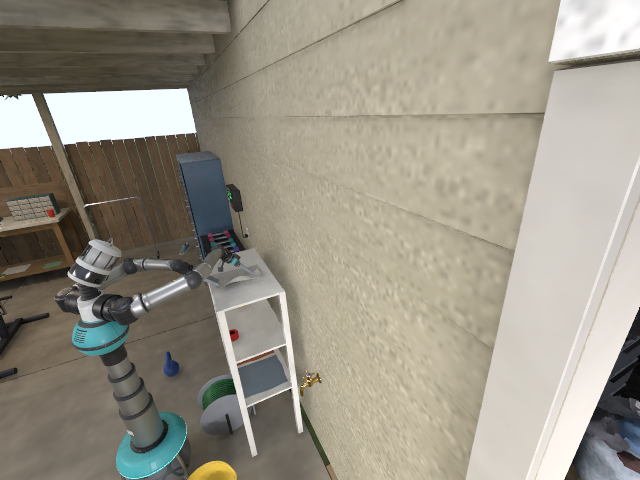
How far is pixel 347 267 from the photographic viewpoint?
3.384 ft

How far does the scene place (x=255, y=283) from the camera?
5.667 feet

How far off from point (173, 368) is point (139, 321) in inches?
43.11

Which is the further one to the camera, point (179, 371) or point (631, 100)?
point (179, 371)

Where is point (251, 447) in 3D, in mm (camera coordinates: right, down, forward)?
(-437, 1322, 1925)

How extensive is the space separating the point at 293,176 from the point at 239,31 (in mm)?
862

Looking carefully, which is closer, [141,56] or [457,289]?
[457,289]

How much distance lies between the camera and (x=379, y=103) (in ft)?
2.242

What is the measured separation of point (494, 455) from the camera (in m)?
0.575

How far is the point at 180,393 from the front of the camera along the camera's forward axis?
244.7 cm

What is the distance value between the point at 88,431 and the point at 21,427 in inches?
21.79

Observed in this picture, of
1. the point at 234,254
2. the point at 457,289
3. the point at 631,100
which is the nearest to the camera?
the point at 631,100

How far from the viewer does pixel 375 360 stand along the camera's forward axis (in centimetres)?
99.6

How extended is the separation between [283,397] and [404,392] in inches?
69.09

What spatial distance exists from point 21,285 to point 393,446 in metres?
5.562

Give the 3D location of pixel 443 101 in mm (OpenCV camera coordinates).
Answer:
(216, -242, 528)

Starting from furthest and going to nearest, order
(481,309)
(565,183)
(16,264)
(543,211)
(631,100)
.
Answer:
(16,264), (481,309), (543,211), (565,183), (631,100)

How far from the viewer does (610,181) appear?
32.8cm

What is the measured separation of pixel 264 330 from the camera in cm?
188.0

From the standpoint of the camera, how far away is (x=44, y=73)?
2.670 m

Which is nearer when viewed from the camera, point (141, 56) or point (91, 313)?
point (91, 313)

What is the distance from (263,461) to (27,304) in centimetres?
389.0

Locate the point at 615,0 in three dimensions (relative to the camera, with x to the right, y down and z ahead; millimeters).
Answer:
(277, -225, 283)
